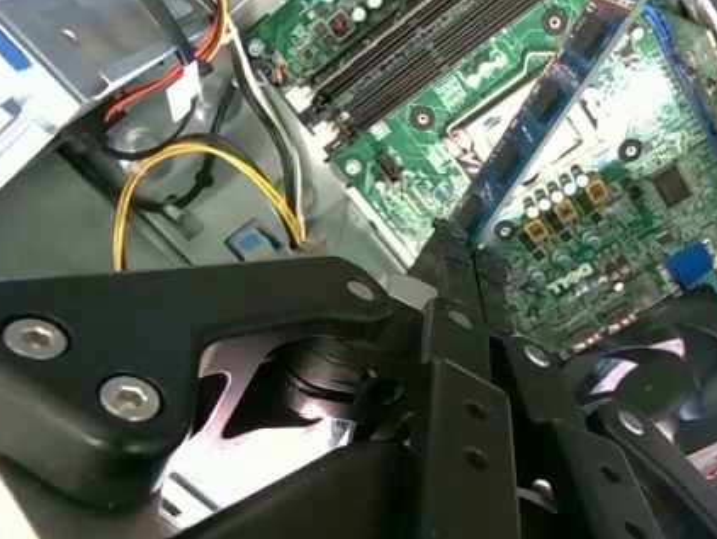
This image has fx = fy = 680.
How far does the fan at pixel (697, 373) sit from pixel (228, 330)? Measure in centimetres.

Taking depth into account, pixel (228, 330) and the fan at pixel (697, 373) are 24.8 centimetres apart.

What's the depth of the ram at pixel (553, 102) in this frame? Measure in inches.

The z-distance from the camera to the ram at pixel (553, 102) is 6.9 inches.

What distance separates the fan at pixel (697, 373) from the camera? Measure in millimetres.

From the viewpoint of this photo, the fan at pixel (697, 373) is 277 millimetres away.

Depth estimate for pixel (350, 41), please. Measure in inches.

Pixel (350, 41) appears at a camera distance of 12.6 inches.

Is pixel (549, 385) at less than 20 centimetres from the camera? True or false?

True

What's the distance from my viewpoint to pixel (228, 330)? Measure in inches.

The camera sees pixel (228, 330) at a depth of 3.6 inches.

